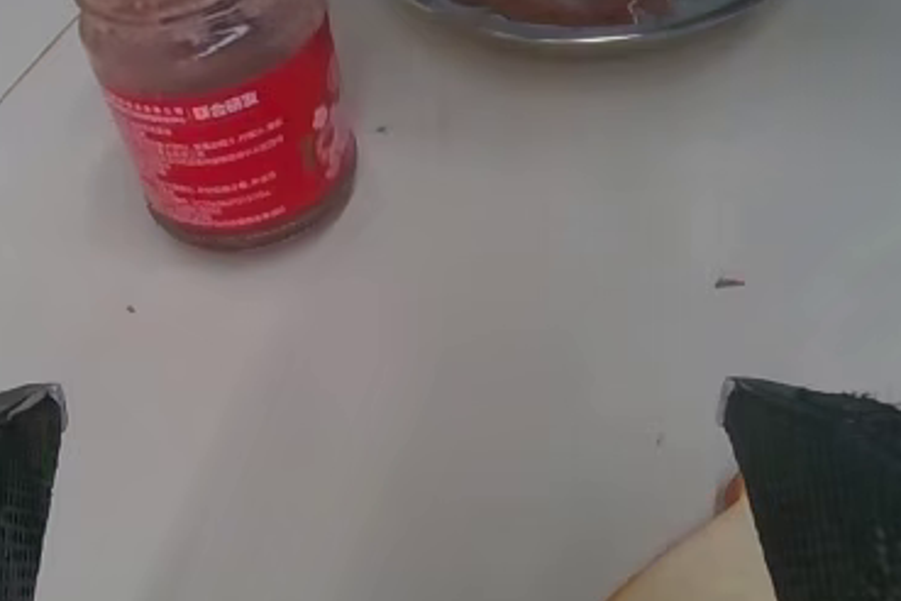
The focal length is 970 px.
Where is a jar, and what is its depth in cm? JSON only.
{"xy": [208, 47], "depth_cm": 19.9}
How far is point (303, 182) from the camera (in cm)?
23.5
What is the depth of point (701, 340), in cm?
21.5
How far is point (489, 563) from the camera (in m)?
0.191
